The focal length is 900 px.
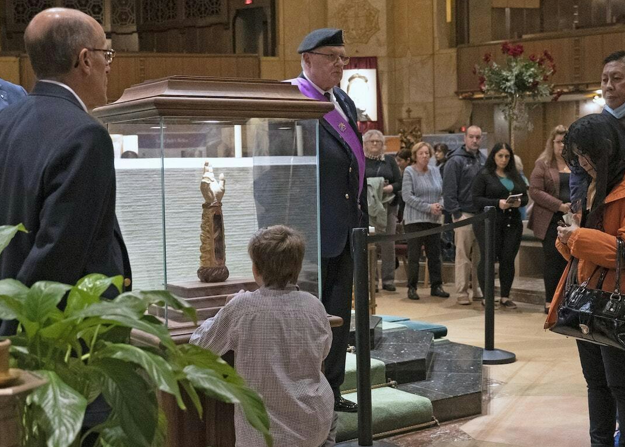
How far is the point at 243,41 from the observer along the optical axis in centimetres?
1717

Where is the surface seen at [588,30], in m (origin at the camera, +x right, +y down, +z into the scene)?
(4.39, -3.07, 14.41)

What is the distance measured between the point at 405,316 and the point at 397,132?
8.40 metres

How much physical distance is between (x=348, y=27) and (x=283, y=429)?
13063mm

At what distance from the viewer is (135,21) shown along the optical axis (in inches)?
696

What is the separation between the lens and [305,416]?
113 inches

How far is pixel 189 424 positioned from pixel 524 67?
9.54m

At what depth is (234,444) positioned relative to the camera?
10.9 ft

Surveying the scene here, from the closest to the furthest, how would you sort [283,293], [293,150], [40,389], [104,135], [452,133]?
1. [40,389]
2. [104,135]
3. [283,293]
4. [293,150]
5. [452,133]

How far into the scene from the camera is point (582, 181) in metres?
3.65

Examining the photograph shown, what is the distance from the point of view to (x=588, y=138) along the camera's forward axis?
3271 millimetres

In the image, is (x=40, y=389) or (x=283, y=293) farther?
(x=283, y=293)

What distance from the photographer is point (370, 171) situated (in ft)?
27.8

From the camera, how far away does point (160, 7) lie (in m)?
17.6

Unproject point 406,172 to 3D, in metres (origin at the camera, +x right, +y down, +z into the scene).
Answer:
(0.89, -0.48, 8.50)

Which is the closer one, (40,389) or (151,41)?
(40,389)

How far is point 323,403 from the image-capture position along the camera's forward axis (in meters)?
2.93

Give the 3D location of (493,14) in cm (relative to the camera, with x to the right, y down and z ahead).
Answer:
(343, -395, 1712)

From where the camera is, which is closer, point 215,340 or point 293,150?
point 215,340

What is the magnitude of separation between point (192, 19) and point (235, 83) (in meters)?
14.5

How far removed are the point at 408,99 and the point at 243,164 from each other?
480 inches

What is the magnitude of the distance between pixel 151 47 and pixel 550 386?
14.1 meters

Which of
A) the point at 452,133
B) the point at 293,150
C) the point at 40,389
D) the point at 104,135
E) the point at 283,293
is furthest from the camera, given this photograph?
the point at 452,133
